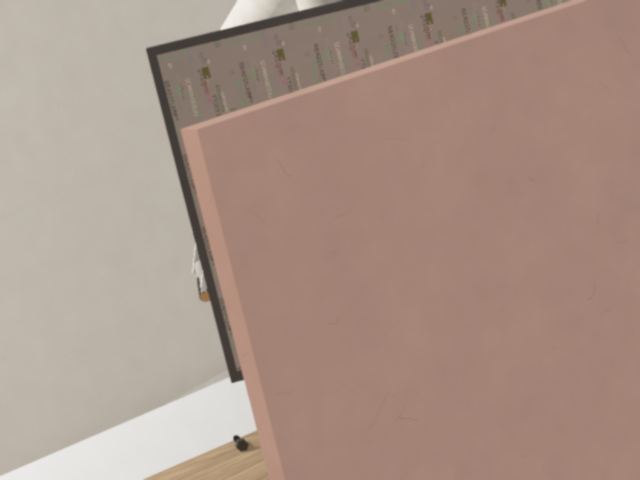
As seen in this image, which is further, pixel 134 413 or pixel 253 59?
pixel 134 413

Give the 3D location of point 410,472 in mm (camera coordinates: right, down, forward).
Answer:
(60, 154, 1062)

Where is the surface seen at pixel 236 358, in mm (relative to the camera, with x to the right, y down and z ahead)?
(-86, 121, 1640)

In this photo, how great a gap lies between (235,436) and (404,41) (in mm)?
469

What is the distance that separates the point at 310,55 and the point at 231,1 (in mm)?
3282

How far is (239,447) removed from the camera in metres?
1.711

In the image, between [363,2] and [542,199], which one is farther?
[363,2]

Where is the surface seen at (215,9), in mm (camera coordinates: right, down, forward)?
(-311, -686, 4763)

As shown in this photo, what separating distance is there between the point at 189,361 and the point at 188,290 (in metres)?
0.207

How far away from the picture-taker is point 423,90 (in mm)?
1047

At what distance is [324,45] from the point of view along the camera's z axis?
5.193 ft

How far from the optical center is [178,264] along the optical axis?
4.647m

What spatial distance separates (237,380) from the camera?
1.646 m

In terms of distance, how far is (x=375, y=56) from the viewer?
1590 mm

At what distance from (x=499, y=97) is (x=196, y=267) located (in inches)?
43.60

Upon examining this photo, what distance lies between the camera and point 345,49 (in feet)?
5.203

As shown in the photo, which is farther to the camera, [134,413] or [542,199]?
[134,413]

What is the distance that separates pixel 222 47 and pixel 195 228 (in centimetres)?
18.3

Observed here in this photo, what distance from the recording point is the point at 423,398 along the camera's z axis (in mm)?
1064

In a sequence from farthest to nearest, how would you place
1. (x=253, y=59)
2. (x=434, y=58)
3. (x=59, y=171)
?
(x=59, y=171) > (x=253, y=59) > (x=434, y=58)

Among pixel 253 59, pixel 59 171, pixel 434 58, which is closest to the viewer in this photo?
pixel 434 58

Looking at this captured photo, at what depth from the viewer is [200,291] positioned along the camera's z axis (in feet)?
6.913

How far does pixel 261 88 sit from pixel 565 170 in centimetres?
52.7
